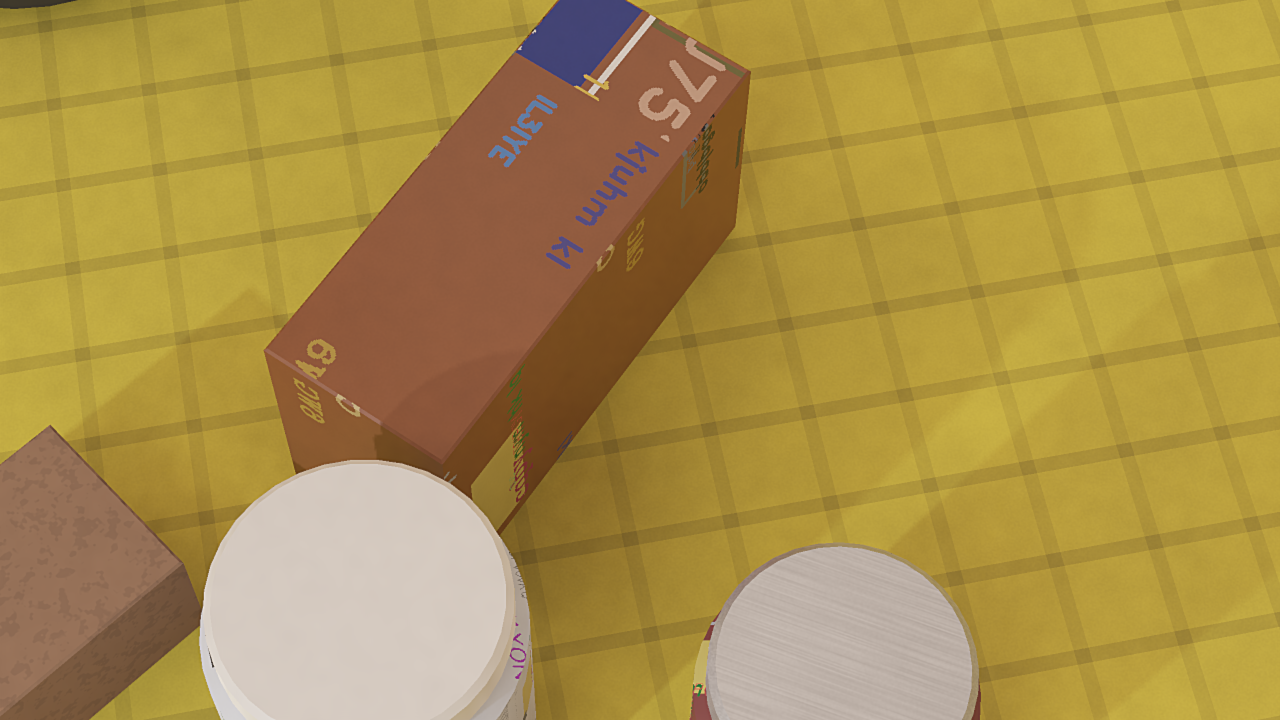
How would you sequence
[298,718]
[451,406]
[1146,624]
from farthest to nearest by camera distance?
[1146,624] → [451,406] → [298,718]

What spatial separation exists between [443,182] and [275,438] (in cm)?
11.4

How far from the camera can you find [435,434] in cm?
67.7

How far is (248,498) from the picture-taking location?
0.77 meters

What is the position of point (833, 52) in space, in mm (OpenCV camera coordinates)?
(64, -102, 843)

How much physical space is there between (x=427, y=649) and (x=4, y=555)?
15.4cm

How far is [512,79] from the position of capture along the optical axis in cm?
72.7

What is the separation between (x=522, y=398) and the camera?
70.6cm

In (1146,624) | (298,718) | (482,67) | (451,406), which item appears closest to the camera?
(298,718)

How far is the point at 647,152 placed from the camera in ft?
2.35

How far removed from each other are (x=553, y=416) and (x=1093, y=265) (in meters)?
0.19

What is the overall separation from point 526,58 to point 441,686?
7.98 inches

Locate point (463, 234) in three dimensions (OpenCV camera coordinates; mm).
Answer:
(-49, -35, 704)

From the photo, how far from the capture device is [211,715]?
73.7 centimetres

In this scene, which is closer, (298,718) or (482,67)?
(298,718)

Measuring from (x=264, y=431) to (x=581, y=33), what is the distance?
0.16 m

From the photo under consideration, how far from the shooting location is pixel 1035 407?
2.578 ft

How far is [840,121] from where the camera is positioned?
2.727ft

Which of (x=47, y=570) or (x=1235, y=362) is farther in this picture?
(x=1235, y=362)

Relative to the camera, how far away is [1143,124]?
0.83 meters

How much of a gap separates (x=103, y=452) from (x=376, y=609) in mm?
182

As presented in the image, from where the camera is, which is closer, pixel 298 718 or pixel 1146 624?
pixel 298 718

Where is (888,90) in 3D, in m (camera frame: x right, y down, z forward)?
(0.082, -0.089, 0.837)
